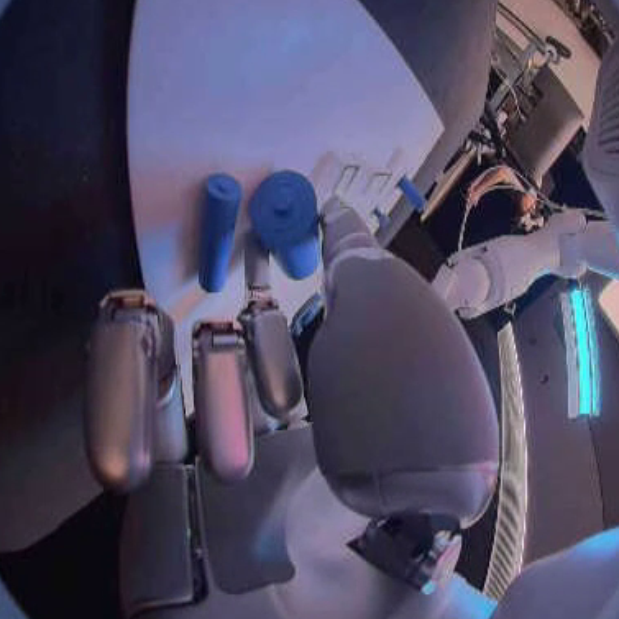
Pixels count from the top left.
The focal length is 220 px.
Prompt: Assess if the blue cylinder located at <220, 230> is at a larger distance from the camera than the spot at <458, 110>.
Response: no

Prompt: Assess if the spot at <483, 133> is at a larger distance from the camera than the spot at <148, 127>.
Response: yes

Prompt: Assess if the spot at <191, 194> is at a larger distance from the camera than the spot at <424, 143>.
Response: no

Prompt: Checking: how far is the spot at <222, 196> from my camera right now? Tell me briefly.
Response: Roughly 7.2 cm from the viewpoint.

Prompt: Distance of the spot at <191, 160> from the lens? Tell me briefly.
Response: Roughly 6.7 cm.

Prompt: How far do you reckon the blue cylinder located at <220, 230> is from the spot at <191, 160>? Tell me briefly.
Response: The distance is about 2.5 cm.

